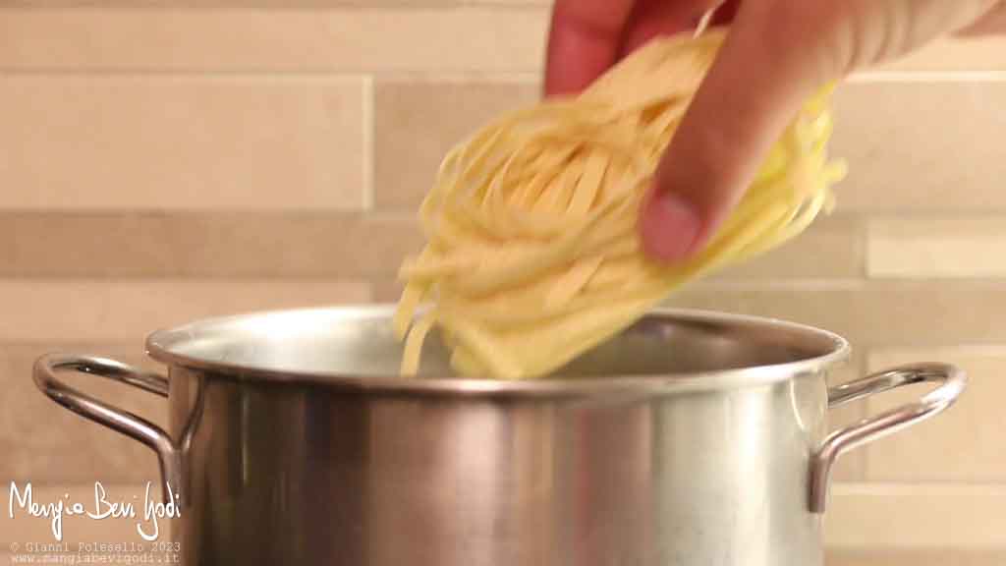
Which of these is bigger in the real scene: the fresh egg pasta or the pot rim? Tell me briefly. In real life, the pot rim.
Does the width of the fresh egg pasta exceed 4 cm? yes
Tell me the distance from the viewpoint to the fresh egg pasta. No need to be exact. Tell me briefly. Maybe 56 cm.
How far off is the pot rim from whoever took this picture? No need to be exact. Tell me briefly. The pot rim sits about 50 cm away.
